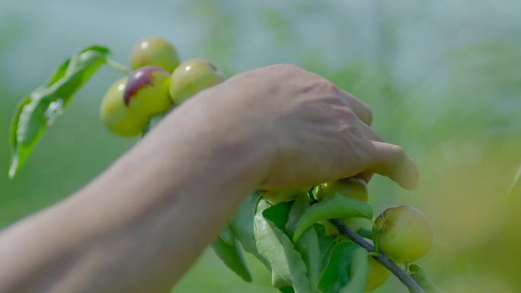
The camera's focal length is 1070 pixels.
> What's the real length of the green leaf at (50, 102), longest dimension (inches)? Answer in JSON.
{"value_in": 3.5}
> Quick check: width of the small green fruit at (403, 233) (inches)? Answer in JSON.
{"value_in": 1.1}
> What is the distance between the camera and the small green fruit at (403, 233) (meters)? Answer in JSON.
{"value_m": 0.483}
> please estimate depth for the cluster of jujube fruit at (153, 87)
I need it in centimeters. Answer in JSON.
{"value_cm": 55.7}
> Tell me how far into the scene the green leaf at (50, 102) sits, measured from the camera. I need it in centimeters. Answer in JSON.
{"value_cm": 59.7}
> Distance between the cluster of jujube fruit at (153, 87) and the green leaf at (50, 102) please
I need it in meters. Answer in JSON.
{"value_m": 0.073}
